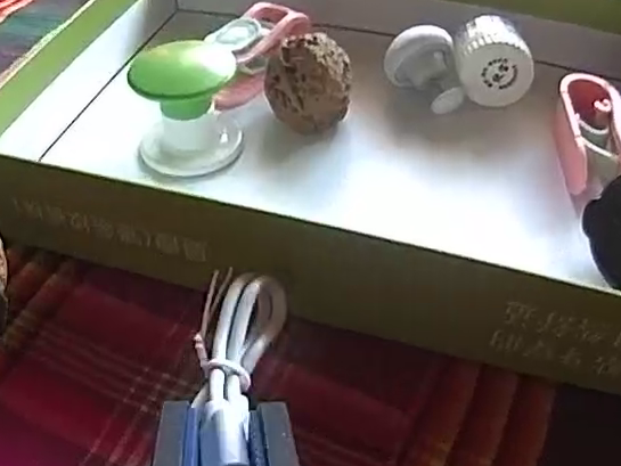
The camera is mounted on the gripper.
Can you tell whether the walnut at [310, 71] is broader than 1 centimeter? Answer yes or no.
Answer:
Yes
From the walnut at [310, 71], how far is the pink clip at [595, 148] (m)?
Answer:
Around 0.092 meters, point to point.
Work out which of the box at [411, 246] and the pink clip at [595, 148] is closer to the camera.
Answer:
The box is nearer the lens.
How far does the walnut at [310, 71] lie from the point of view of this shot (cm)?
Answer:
Somewhere near 21.1 centimeters.
